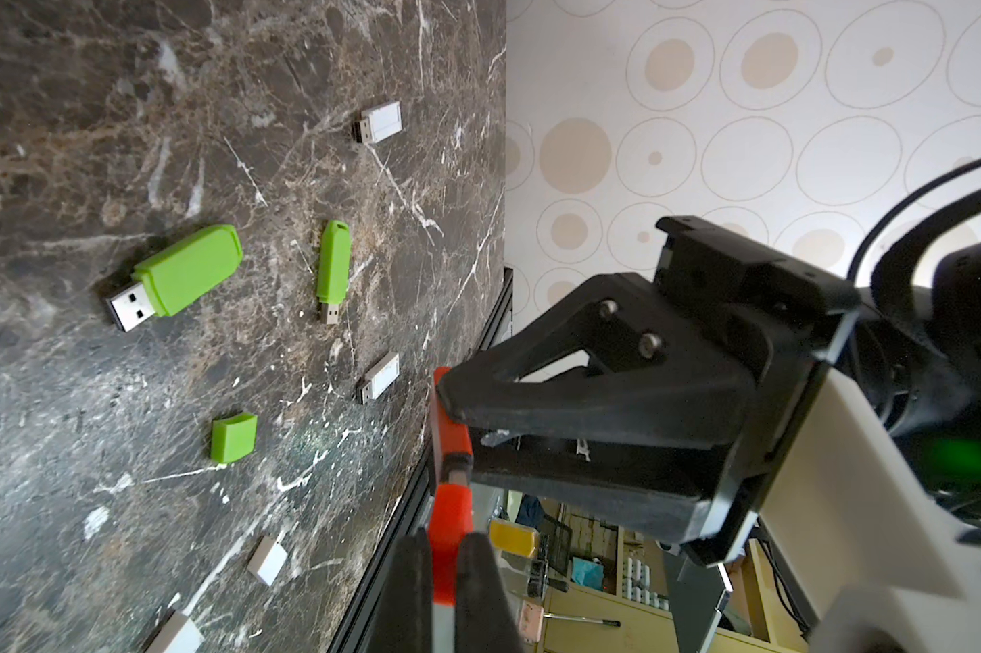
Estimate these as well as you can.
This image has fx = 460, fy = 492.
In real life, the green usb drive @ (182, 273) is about 5cm long.
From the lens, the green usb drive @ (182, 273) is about 16cm away.
